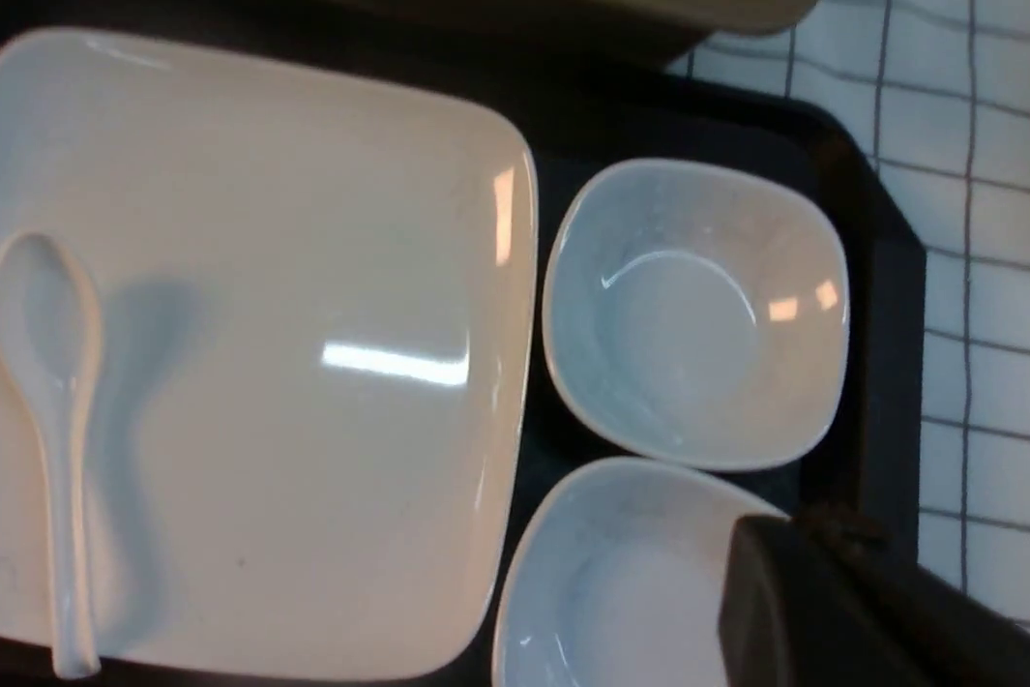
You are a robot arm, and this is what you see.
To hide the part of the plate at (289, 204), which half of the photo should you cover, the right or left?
left

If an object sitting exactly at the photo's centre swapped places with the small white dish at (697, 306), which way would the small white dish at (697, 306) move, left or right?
left

